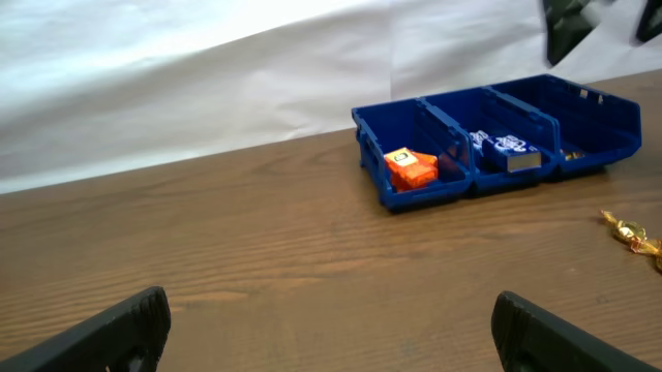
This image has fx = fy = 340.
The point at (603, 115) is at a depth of 0.404 m.
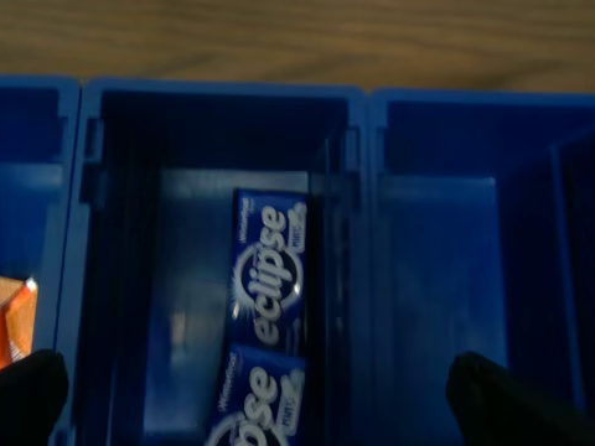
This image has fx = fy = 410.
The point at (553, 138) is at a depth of 0.177 m.
